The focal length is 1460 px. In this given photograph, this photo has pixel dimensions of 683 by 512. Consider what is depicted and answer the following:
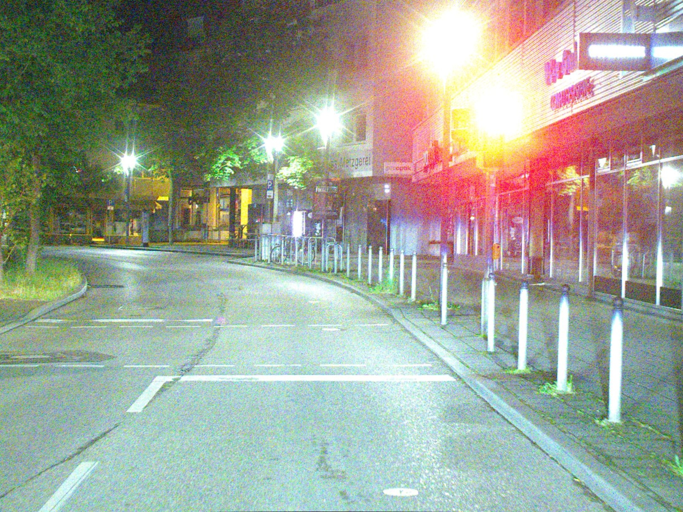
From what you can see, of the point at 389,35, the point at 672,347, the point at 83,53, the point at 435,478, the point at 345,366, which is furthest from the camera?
the point at 389,35

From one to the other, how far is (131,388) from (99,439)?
10.4 feet

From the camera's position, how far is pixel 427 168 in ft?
171

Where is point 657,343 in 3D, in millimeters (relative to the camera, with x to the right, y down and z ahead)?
(3921, 1074, 18204)

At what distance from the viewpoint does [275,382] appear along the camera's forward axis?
14148mm

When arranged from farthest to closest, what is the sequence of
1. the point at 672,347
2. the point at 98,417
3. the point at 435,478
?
the point at 672,347 > the point at 98,417 > the point at 435,478

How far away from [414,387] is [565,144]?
18.8 m

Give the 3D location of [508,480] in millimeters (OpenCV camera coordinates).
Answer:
(1015, 1356, 8912)

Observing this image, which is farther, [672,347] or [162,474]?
[672,347]

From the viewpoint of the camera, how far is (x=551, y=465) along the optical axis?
9.46 meters

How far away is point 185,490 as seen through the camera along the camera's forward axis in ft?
27.8

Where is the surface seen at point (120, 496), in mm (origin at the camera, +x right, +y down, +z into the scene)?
(-1280, 1378, 8446)

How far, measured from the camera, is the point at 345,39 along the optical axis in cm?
6443

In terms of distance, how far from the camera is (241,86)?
6194 cm

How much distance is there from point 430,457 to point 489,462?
49cm

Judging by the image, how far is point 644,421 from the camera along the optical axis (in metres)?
10.9

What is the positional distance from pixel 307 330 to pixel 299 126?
4959 centimetres

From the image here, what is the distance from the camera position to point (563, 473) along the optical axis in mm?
9129

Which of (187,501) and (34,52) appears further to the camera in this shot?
(34,52)

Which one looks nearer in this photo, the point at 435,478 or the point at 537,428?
the point at 435,478

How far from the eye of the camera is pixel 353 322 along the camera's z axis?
22.6 metres

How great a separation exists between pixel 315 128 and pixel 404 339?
4198 cm

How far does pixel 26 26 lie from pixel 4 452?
57.2ft
